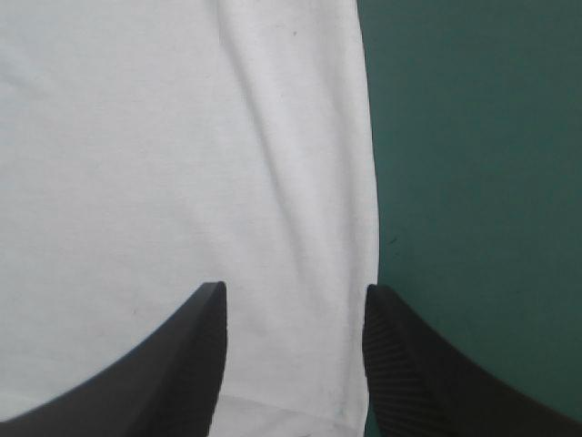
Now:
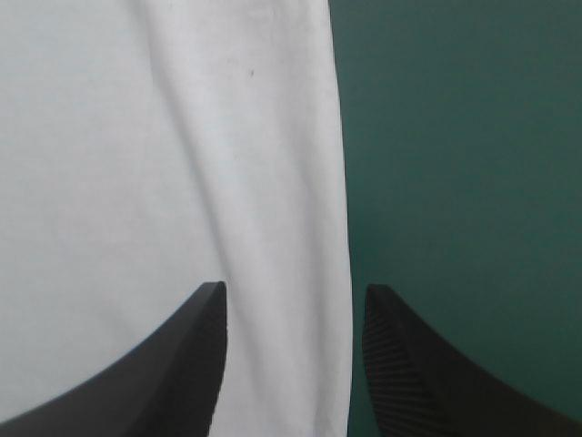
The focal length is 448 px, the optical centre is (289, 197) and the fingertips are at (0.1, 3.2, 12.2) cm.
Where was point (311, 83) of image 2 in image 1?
[340, 35]
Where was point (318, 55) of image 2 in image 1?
[345, 12]
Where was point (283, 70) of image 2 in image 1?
[318, 28]
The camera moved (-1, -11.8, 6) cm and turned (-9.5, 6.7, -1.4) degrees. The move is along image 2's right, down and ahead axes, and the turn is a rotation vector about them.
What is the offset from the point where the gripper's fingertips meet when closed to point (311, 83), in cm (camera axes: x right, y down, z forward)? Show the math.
Match in image 1: (340, 35)
Lens distortion: small
Corrected for the turn = (340, 35) rotated by (9.5, -6.7, 1.4) degrees = (294, -53)
Parallax in y = -53 - 83 = -136 px
Pixels from centre = -53 - 197 = -250 px
Depth = (focal length * move down - pixels from centre * move ahead) / parallax = (448 * (-11.8) - (-250) * 6) / (-136) = (-5286.4 - (-1500)) / (-136) = -3786.4 / (-136) = 27.8 cm
Right of the camera = (x - centre x) * depth / focal length = (311 - 289) * 27.8 / 448 = 1.4 cm
Down from the camera = (y - centre y) * depth / focal length = (83 - 197) * 27.8 / 448 = -7.1 cm
From the fingertips = (right, down, depth) - fingertips = (1.4, -7.1, 27.8) - (0.1, 3.2, 12.2) = (1.3, -10.3, 15.6) cm
Between the fingers? no
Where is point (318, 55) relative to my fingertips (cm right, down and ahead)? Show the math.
Match in image 1: (345, 12)
Lens distortion: small
Corrected for the turn = (345, 12) rotated by (9.5, -6.7, 1.4) degrees = (301, -79)
Parallax in y = -79 - 55 = -134 px
Pixels from centre = -79 - 197 = -276 px
Depth = (focal length * move down - pixels from centre * move ahead) / parallax = (448 * (-11.8) - (-276) * 6) / (-134) = (-5286.4 - (-1656)) / (-134) = -3630.4 / (-134) = 27.1 cm
Right of the camera = (x - centre x) * depth / focal length = (318 - 289) * 27.1 / 448 = 1.8 cm
Down from the camera = (y - centre y) * depth / focal length = (55 - 197) * 27.1 / 448 = -8.6 cm
From the fingertips = (right, down, depth) - fingertips = (1.8, -8.6, 27.1) - (0.1, 3.2, 12.2) = (1.7, -11.8, 14.9) cm
Between the fingers? no
